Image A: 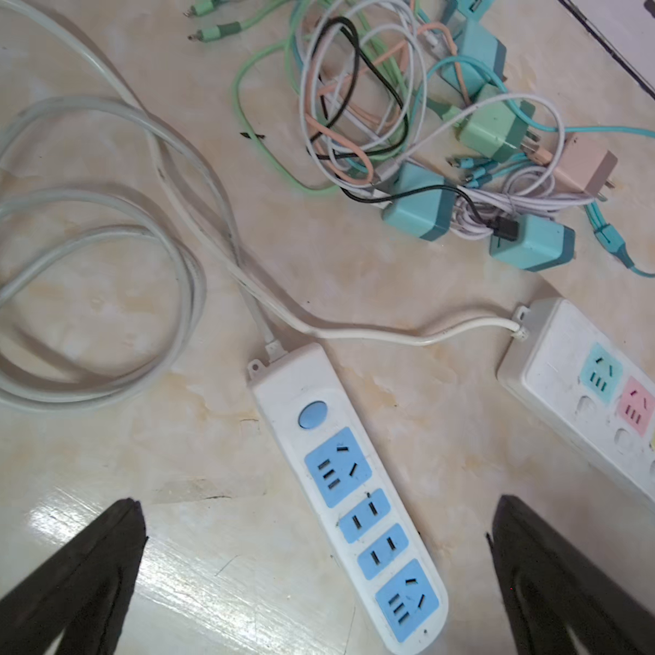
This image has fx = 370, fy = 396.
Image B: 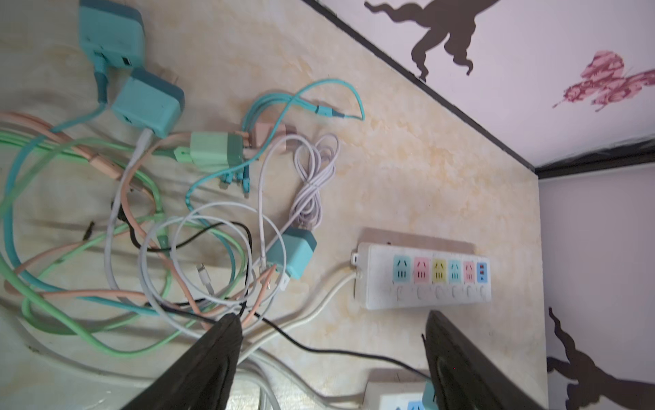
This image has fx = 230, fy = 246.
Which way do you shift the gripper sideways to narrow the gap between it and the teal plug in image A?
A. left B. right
B
